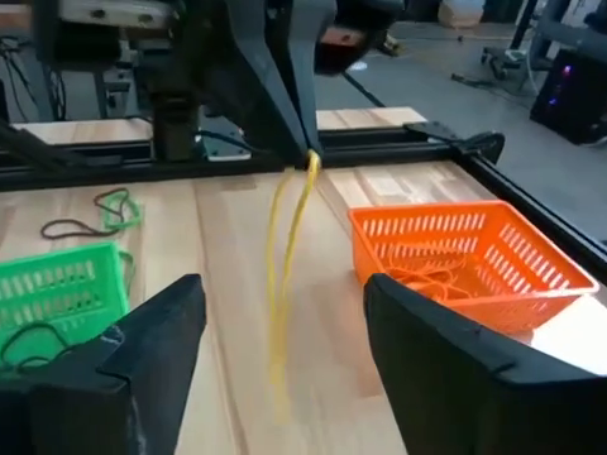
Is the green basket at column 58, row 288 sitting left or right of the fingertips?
Left.
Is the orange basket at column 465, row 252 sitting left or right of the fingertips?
Right.
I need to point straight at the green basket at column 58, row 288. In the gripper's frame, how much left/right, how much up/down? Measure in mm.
154 mm to the left, 96 mm down.
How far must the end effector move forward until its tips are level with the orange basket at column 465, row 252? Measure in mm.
Roughly 255 mm.
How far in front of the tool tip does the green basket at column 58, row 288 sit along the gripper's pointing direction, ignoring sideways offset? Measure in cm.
Roughly 17.1 cm.
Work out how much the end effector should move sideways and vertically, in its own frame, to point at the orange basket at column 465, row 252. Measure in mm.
189 mm to the right, 104 mm down.
